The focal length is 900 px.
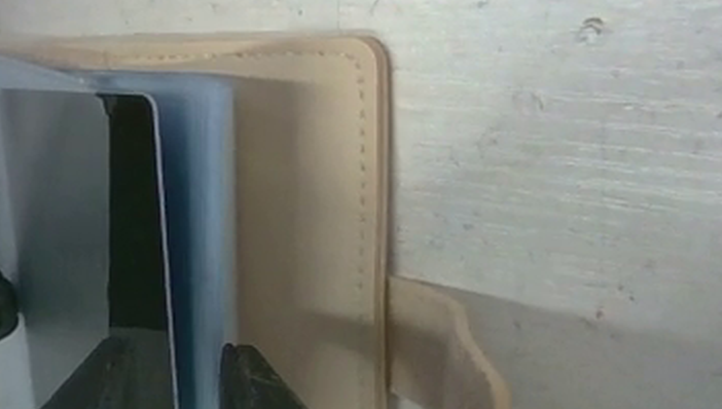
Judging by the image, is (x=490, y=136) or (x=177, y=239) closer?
(x=490, y=136)

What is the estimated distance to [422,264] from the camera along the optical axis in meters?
0.156

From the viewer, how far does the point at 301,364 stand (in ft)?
0.561

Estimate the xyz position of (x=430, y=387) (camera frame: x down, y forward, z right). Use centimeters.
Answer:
(3.2, 15.7, 1.1)

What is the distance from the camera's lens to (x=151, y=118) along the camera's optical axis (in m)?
0.162

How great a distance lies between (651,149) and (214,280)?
3.07 inches

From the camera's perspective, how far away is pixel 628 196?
138 millimetres

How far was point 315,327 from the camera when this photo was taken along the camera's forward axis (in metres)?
0.168

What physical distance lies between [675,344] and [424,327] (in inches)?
1.51

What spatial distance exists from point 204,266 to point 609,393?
7.3 centimetres

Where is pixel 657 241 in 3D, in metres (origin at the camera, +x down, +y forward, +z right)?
(0.006, 0.137, 0.041)

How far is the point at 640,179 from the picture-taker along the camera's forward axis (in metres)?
0.137

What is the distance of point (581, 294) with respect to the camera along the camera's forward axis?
0.144m

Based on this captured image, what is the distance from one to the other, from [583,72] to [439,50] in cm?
2.2

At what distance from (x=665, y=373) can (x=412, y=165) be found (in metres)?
0.050

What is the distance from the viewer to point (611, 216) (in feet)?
0.458

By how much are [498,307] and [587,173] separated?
1.04 inches

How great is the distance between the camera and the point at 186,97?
16.4 cm

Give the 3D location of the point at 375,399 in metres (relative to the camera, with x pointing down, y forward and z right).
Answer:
(0.036, 0.165, 0.002)

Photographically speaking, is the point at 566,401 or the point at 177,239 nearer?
the point at 566,401
